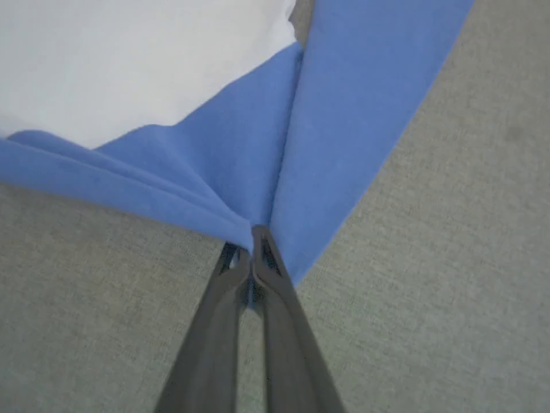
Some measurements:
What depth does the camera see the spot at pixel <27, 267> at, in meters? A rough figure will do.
approximately 0.12m
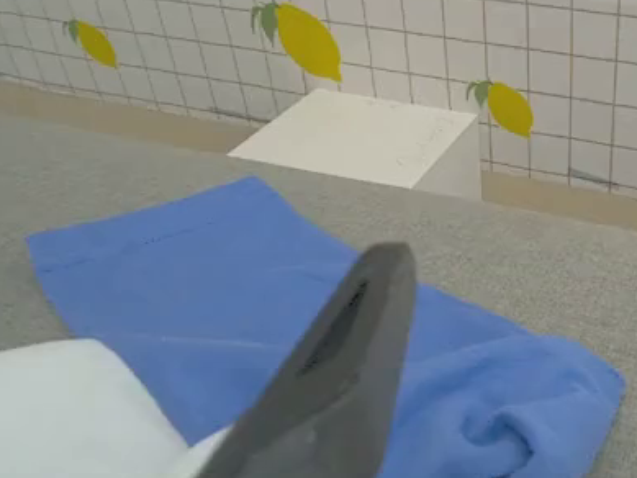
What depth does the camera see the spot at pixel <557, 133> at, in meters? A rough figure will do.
approximately 0.87m
